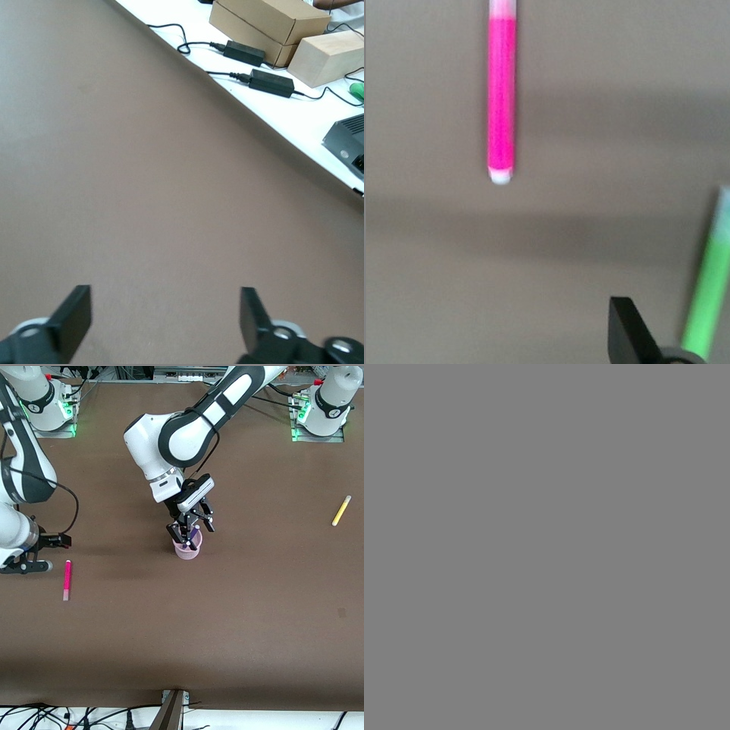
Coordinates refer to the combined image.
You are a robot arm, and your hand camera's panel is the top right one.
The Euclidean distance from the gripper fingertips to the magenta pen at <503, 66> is 14.2 cm.
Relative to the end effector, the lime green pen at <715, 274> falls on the right.
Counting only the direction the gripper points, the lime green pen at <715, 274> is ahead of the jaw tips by 12.0 cm.
